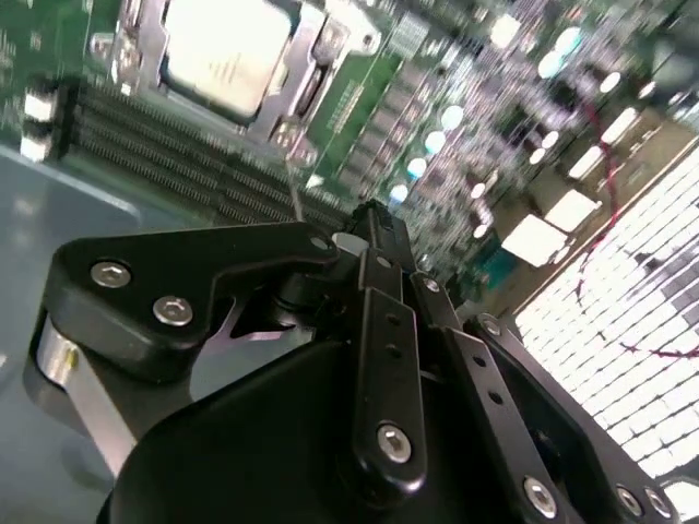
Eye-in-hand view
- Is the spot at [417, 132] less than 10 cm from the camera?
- no
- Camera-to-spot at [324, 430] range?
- about 7.1 cm
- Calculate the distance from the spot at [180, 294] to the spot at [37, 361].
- about 3.1 cm
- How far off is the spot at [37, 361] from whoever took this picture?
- about 7.9 cm
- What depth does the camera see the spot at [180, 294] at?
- about 7.7 cm
